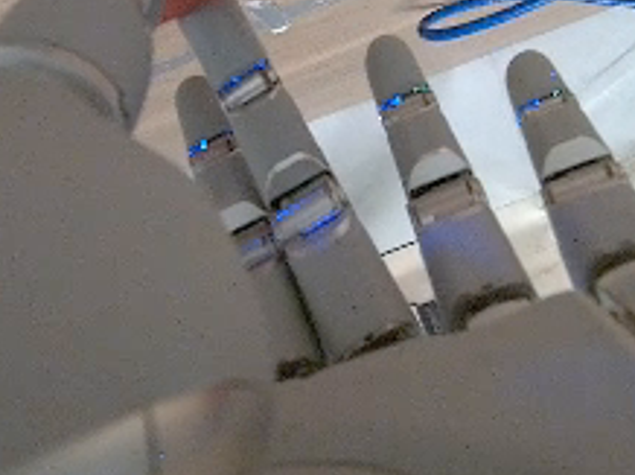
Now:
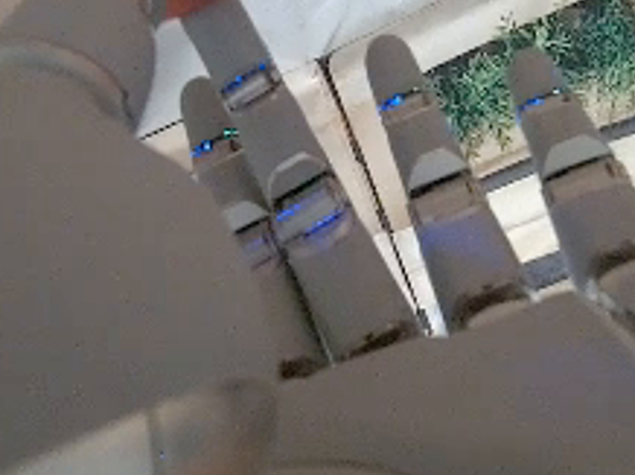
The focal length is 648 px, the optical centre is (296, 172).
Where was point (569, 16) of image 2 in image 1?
out of view
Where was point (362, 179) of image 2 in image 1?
hidden
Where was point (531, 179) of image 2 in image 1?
out of view
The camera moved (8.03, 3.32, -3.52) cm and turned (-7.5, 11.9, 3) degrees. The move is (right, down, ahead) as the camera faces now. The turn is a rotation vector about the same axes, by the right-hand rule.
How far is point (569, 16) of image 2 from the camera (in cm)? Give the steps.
In image 1: out of view, so can't triangulate
Depth by eye ≈ 62.9 cm
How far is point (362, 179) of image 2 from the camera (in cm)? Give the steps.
In image 1: hidden, so can't triangulate
Depth by eye ≈ 67.5 cm
